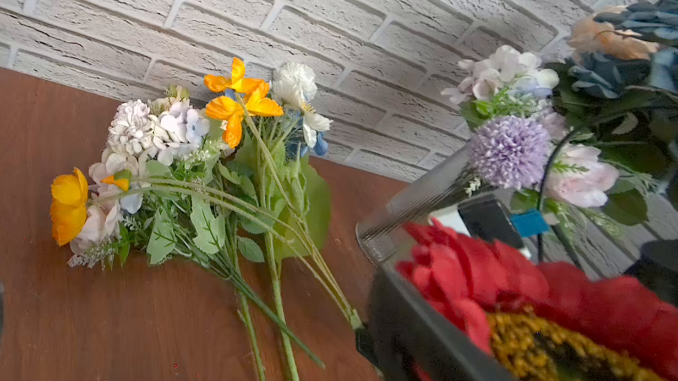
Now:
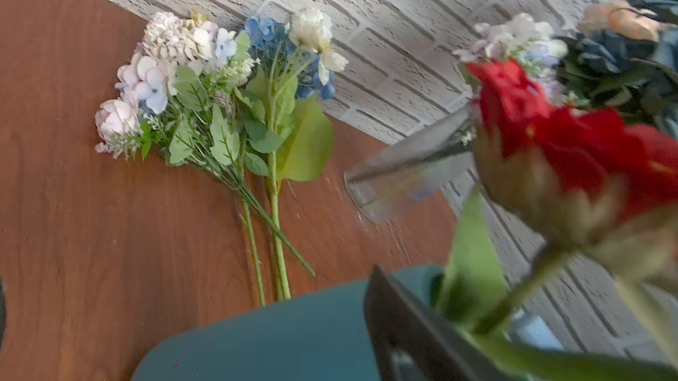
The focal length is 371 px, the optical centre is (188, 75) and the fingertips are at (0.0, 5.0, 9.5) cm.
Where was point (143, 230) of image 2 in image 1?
[131, 355]
